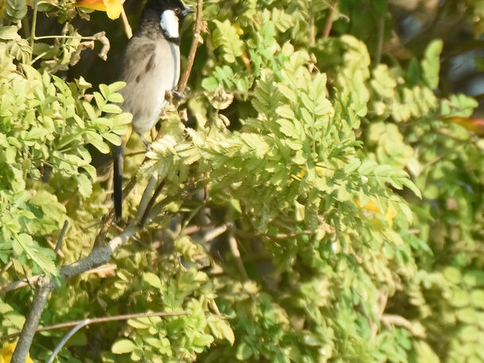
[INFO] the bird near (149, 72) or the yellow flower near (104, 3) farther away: bird
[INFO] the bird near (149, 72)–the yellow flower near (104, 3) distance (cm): 20.6
